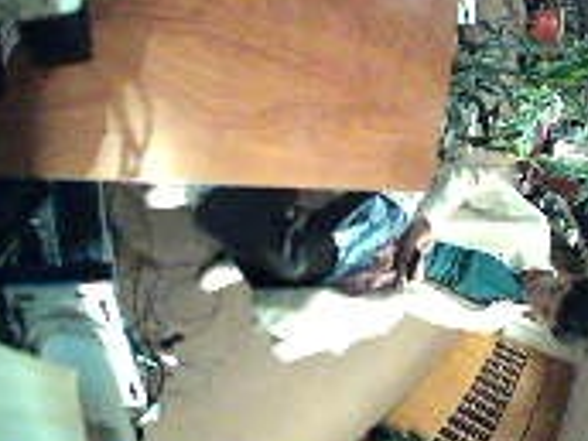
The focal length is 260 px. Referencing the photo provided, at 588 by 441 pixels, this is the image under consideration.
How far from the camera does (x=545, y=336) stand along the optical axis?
3.433 metres

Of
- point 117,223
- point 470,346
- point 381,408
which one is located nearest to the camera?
point 117,223

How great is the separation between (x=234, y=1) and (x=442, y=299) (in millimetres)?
929

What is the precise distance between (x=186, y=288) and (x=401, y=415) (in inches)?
182.84

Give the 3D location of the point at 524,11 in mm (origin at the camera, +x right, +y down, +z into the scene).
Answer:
(3714, -3492, 2250)

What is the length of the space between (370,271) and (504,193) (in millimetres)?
570

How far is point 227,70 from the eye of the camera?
19.1 cm

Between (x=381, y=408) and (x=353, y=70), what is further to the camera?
(x=381, y=408)

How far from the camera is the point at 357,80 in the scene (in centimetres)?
26.3

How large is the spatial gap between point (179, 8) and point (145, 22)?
1.11 inches

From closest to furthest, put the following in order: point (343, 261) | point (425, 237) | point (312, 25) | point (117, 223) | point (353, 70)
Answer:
point (312, 25)
point (353, 70)
point (343, 261)
point (425, 237)
point (117, 223)

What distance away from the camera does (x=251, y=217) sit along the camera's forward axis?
652mm

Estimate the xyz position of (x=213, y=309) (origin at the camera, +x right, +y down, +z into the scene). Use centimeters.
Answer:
(-37.7, 40.8, 116.8)

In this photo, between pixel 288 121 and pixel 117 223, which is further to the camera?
pixel 117 223

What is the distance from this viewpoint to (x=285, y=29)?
0.199m

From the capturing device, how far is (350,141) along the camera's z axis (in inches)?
11.37

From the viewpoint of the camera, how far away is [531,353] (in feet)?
11.935

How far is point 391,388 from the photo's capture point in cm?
317.5

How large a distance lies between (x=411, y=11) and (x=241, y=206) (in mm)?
607

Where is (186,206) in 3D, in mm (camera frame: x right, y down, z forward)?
(-402, -44, 942)

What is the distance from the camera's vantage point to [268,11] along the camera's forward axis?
0.185 metres

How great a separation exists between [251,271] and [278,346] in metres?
0.240

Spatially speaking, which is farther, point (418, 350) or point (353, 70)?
point (418, 350)
